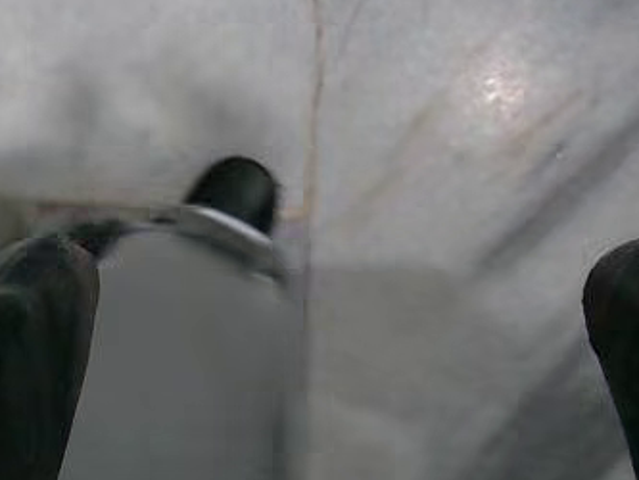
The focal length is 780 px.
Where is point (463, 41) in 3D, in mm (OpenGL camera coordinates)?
(109, 151, -599)

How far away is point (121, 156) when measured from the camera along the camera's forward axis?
1.927 ft

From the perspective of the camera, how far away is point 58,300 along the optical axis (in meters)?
0.084

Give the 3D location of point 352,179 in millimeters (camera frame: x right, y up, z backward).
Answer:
(24, 46, -604)

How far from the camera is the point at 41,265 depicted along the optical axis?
85 mm

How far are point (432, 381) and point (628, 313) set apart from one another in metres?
0.550

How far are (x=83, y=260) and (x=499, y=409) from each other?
1.911 ft

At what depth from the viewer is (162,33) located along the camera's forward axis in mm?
578

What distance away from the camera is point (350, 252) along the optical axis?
24.07 inches

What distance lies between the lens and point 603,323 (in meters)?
0.099

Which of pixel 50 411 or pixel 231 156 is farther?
pixel 231 156

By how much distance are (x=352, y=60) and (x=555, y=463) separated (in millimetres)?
363

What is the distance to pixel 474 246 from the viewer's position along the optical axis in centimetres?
61.9

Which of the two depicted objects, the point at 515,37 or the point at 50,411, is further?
the point at 515,37

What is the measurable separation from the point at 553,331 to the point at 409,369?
0.390ft

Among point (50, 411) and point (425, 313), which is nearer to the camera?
point (50, 411)

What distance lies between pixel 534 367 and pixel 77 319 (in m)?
0.586

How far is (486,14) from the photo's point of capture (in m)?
0.598

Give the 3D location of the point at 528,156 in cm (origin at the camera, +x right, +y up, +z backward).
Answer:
(16.2, 6.5, -61.4)

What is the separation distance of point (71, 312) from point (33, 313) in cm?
1.3

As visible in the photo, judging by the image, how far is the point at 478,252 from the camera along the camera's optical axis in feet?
2.035
